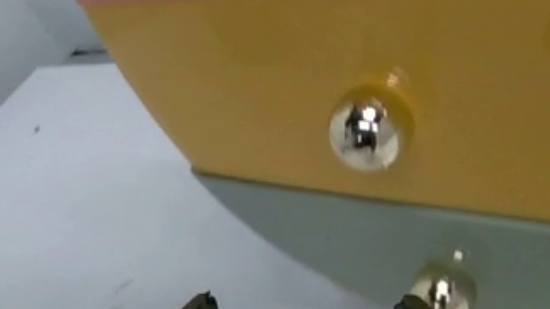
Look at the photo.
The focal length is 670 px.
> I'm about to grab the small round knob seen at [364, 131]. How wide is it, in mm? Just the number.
19
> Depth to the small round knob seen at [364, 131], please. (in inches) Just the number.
6.7
